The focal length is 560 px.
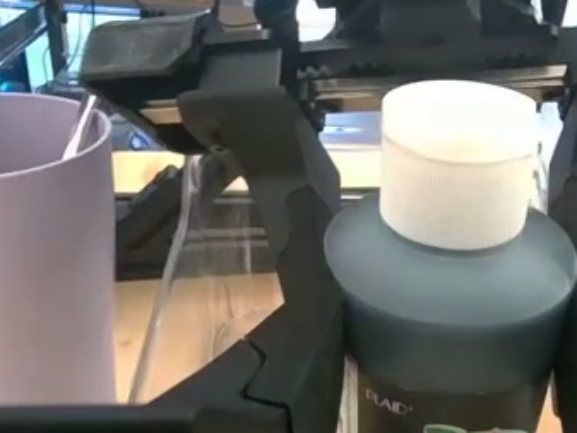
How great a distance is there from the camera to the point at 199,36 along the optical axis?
14.0cm

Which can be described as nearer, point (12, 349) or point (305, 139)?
point (305, 139)

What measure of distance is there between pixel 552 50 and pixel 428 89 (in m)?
0.063

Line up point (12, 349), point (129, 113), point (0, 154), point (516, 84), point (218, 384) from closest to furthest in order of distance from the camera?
point (218, 384) → point (516, 84) → point (129, 113) → point (12, 349) → point (0, 154)

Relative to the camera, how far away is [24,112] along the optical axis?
0.218m

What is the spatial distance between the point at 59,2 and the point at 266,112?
1.493 meters

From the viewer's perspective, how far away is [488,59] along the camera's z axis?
0.131 m

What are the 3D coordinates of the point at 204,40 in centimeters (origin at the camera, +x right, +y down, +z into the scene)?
(-2.0, -4.4, 14.1)

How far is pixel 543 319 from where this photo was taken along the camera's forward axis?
0.078 metres

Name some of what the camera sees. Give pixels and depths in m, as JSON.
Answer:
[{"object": "dark grey paint bottle", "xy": [449, 329], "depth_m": 0.077}, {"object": "shoulder", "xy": [452, 291], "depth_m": 0.080}]

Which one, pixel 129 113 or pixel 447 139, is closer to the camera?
pixel 447 139

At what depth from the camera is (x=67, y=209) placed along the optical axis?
18.0 centimetres

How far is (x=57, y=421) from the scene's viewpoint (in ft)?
0.124

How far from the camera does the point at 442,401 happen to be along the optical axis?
0.082m

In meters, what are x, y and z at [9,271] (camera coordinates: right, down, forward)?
(-0.081, 0.016, 0.177)

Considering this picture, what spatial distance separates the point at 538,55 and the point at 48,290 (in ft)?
0.528

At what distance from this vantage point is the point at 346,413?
0.102m
